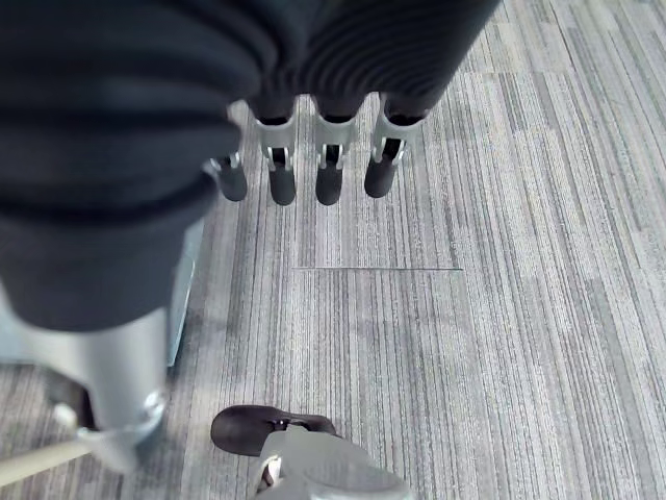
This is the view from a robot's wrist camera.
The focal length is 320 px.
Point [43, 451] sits 338 millimetres from the camera.
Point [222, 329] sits 538 millimetres from the camera.
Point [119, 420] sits 82 millimetres from the camera.
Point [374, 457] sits 474 millimetres from the camera.
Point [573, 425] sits 476 millimetres from the camera.
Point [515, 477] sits 460 millimetres from the camera.
